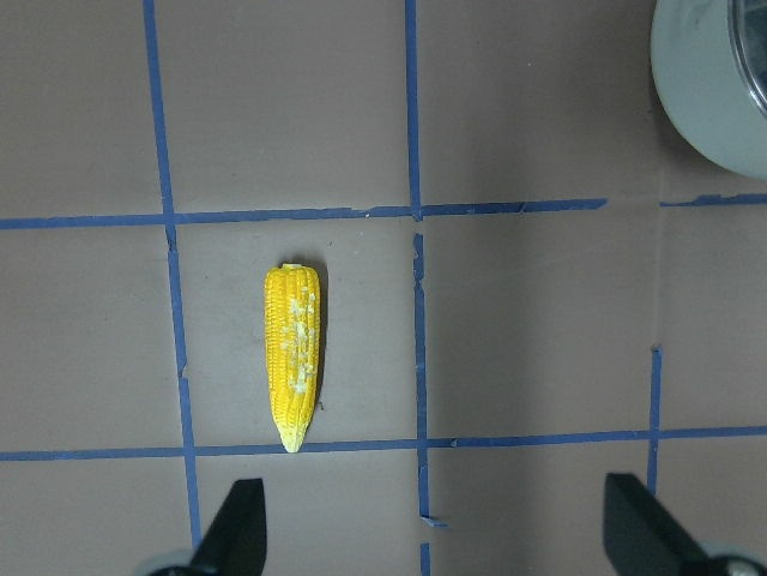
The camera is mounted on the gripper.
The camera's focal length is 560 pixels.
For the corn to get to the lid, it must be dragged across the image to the right.
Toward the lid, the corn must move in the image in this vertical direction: up.
